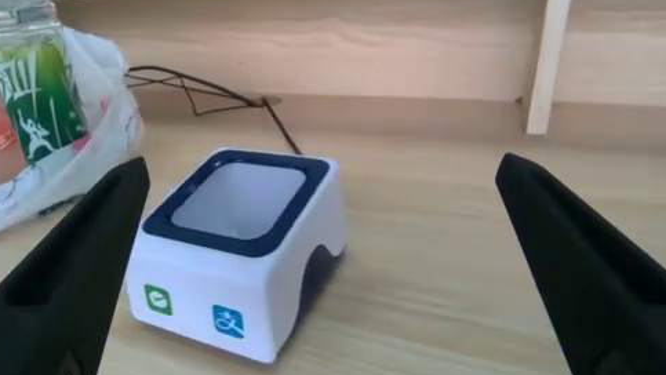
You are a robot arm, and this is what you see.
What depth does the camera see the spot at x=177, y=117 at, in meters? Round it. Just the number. 0.59
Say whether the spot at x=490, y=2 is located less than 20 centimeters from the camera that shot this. no
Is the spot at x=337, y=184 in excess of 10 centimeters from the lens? yes
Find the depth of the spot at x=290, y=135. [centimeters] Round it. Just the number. 52
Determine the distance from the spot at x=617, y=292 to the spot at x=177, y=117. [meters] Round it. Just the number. 0.58
